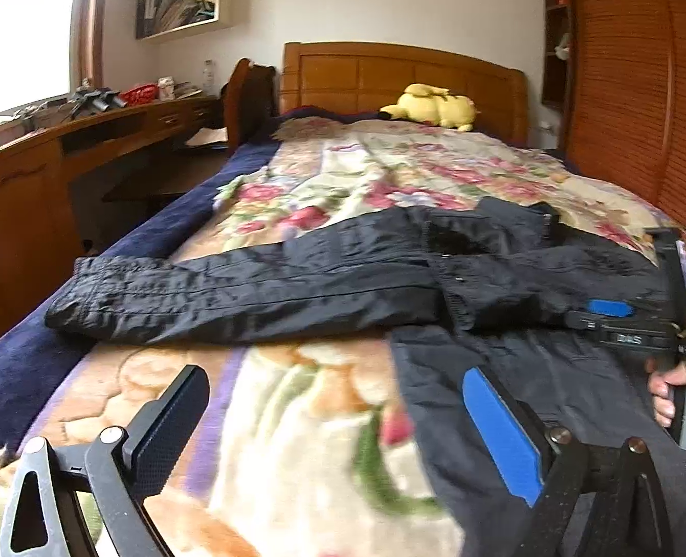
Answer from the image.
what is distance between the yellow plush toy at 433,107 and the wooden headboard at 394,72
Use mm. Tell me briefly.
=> Around 340 millimeters.
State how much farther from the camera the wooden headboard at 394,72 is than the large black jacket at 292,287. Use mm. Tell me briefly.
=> Depth difference is 1108 millimeters.
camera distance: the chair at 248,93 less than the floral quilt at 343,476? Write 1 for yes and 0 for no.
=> 0
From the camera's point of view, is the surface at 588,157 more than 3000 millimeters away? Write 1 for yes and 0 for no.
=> 0
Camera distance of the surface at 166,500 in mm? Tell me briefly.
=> That's 132 millimeters.
